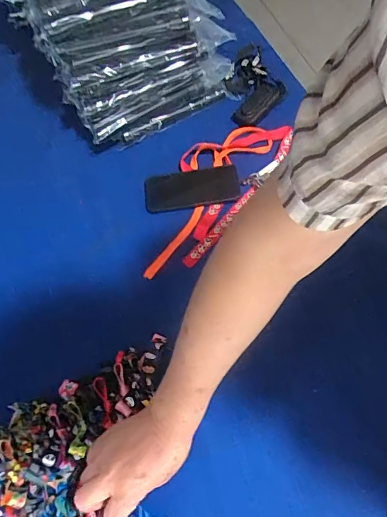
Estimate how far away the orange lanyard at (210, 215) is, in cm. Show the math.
Endpoints: (262, 127), (143, 276)
Real size ≈ 34.2 cm
Size in pixels = sqrt((262 - 143)^2 + (276 - 127)^2) = 191 px
Focal length ≈ 420 px
Distance from the camera = focal length * real size / size in pixels = 420 * 34.2 / 191 = 75.2 cm
